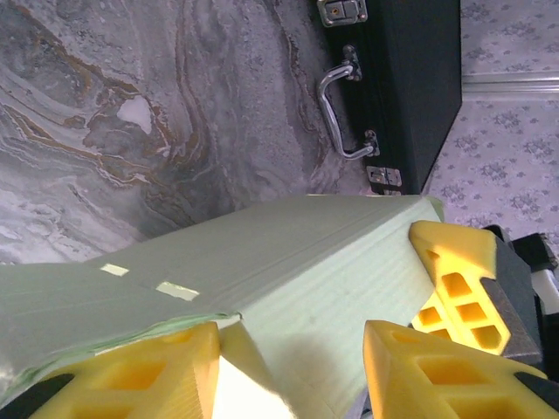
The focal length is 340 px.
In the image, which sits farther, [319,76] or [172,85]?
[319,76]

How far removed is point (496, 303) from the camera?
0.454 ft

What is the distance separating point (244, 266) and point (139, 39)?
0.148 metres

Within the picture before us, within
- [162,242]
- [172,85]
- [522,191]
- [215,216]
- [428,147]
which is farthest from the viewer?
[522,191]

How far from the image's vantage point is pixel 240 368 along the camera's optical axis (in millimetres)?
91

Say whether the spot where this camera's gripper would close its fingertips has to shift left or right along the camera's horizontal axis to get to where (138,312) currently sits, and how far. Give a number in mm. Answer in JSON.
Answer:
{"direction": "left", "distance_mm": 40}

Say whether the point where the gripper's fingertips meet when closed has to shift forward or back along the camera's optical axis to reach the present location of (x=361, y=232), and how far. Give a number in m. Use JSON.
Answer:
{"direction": "forward", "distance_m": 0.045}

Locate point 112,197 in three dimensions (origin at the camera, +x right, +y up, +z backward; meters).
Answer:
(-0.097, 0.007, -0.193)

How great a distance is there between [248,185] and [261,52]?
10.2 centimetres

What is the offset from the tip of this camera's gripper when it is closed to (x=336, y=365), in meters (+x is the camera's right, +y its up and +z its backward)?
(0.014, -0.010, -0.007)

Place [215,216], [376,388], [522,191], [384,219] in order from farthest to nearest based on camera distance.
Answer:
[522,191]
[215,216]
[384,219]
[376,388]

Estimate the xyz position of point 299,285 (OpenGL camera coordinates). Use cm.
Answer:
(0.5, -2.3, -10.5)

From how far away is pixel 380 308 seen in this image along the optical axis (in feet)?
0.406

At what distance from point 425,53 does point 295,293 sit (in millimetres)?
337

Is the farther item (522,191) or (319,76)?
(522,191)

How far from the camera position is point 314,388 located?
0.092 m

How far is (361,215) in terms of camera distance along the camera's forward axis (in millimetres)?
166

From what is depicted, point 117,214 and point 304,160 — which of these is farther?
point 304,160

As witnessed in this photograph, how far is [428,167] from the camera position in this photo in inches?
16.69

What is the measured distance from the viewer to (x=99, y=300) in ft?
0.326

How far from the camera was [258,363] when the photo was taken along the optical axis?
0.087m

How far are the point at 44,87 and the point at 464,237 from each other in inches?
8.13

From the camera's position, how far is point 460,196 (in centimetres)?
72.0

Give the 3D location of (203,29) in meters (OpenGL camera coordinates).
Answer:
(-0.051, 0.116, -0.218)

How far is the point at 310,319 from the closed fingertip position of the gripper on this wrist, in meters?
0.011

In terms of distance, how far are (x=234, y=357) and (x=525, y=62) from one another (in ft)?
2.672

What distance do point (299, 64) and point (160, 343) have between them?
0.905 ft
